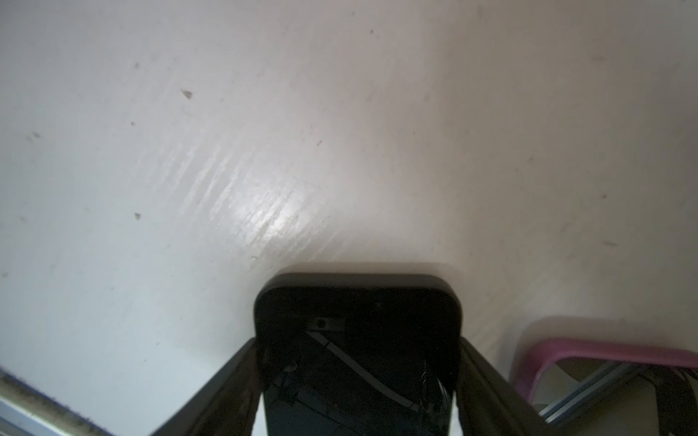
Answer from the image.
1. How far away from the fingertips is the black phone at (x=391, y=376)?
It measures 0.015 m.
